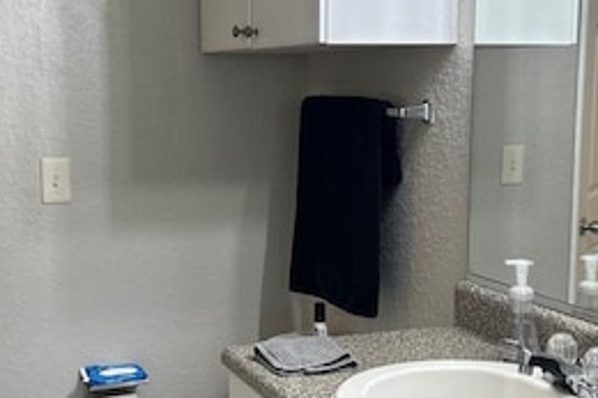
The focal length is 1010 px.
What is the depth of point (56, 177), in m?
2.63
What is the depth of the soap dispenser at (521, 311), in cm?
187.3
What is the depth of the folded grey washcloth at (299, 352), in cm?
185.6
